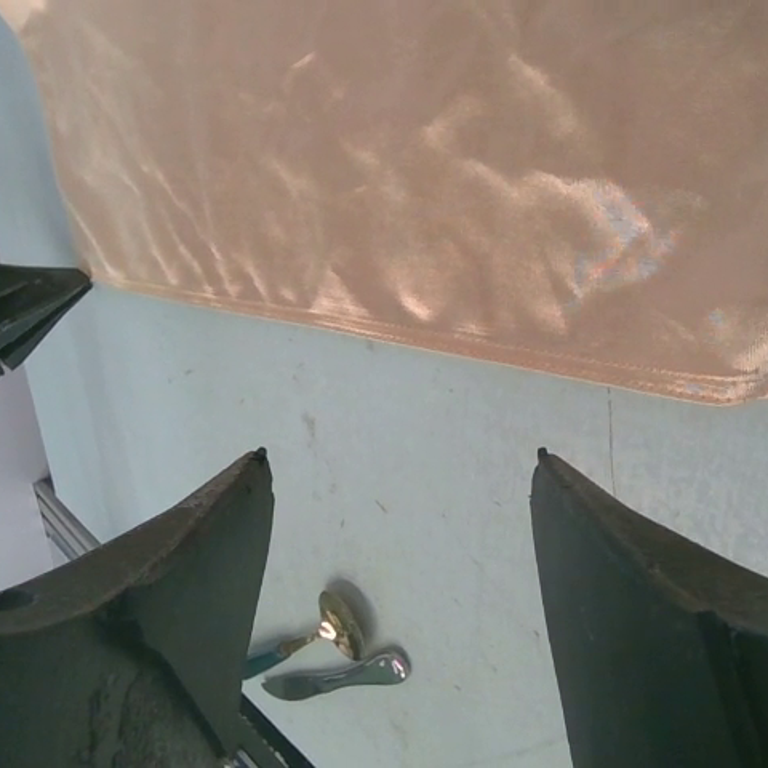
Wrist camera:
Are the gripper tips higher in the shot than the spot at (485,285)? no
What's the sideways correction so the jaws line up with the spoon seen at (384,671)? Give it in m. 0.010 to the left
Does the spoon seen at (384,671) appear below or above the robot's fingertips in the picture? below
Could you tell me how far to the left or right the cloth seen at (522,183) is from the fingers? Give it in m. 0.037 to the right
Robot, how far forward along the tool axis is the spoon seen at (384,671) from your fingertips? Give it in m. 0.025
